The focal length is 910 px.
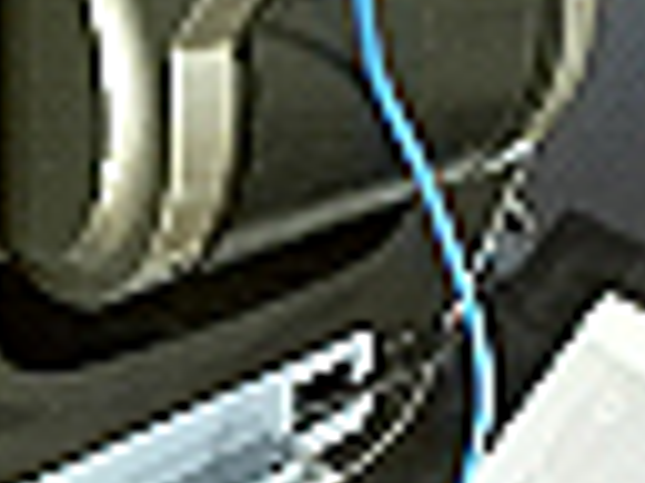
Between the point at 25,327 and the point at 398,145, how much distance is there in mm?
132

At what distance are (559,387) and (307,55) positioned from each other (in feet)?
2.634

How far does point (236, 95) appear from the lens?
0.199m

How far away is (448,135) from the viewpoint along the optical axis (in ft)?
0.886

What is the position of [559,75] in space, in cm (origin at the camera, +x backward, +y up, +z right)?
(-29.5, 5.3, 7.4)

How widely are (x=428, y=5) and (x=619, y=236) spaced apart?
2.689 ft

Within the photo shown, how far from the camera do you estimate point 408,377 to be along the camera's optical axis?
446 mm

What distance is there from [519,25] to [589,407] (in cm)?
72.8

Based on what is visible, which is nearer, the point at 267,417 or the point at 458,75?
the point at 458,75

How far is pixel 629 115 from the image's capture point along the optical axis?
145.8 cm

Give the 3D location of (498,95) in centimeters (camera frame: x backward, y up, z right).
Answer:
(-28.1, 4.5, 5.3)

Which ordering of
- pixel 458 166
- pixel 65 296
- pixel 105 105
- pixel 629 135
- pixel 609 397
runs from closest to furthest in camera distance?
1. pixel 105 105
2. pixel 65 296
3. pixel 458 166
4. pixel 609 397
5. pixel 629 135

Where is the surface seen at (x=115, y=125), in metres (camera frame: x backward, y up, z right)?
(-0.192, 0.025, -0.045)

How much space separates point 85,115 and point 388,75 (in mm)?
79

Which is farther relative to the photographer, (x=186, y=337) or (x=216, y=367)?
(x=216, y=367)

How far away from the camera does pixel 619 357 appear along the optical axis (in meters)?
0.949

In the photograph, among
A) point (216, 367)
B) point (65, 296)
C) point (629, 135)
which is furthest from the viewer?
point (629, 135)

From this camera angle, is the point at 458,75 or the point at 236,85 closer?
the point at 236,85

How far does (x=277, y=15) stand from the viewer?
0.652ft

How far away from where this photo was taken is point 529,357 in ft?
3.198

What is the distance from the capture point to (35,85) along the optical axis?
208mm

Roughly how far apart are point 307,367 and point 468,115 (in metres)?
0.169

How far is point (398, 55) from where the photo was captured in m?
0.235
